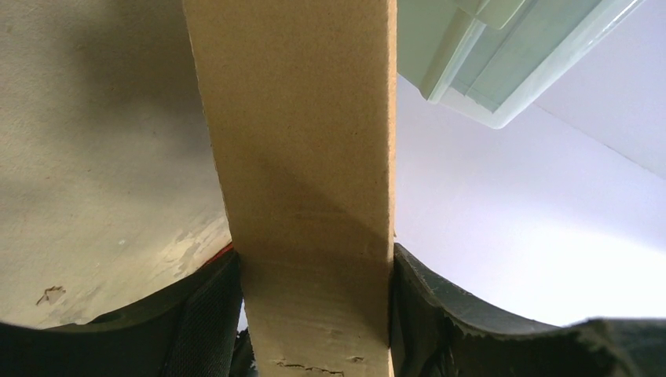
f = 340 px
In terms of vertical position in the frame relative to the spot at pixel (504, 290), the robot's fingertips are further up.
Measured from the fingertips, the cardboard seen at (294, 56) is 0.08 m away.
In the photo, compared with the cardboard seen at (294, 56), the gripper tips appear lower.
